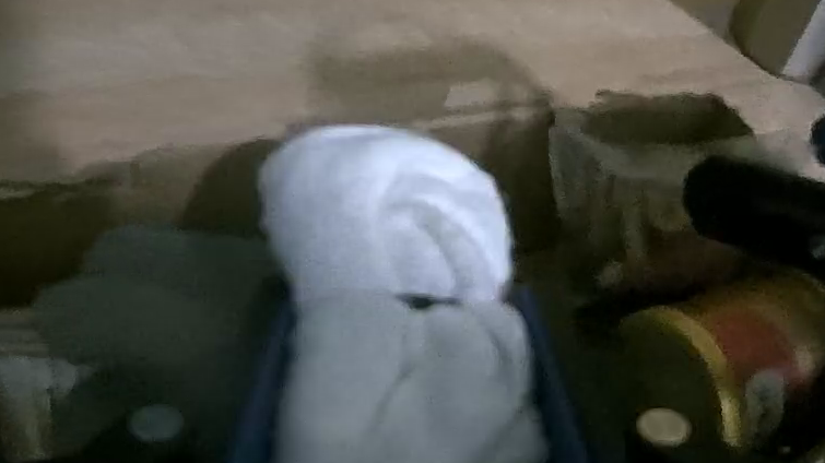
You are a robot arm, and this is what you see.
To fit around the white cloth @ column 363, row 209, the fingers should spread 1.8 inches.
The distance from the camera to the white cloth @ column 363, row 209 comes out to 4.7 inches.
